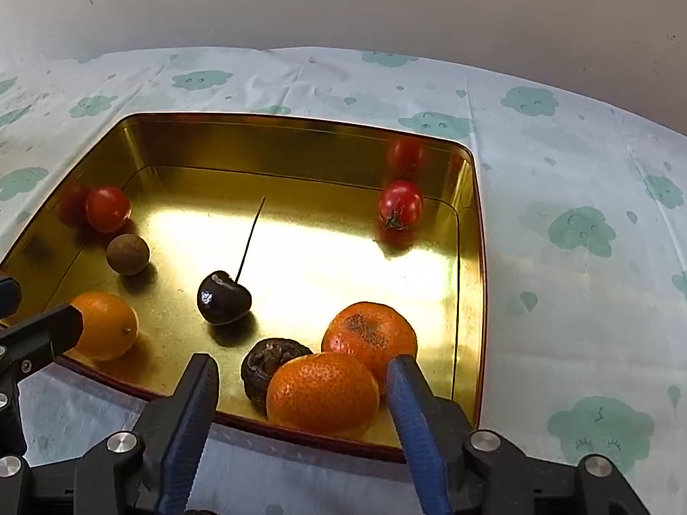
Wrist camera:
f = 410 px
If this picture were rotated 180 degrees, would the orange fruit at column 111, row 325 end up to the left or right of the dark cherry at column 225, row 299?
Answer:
right
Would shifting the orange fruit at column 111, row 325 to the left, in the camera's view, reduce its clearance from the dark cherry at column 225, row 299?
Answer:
no
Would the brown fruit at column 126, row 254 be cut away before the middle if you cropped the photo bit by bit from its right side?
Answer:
no
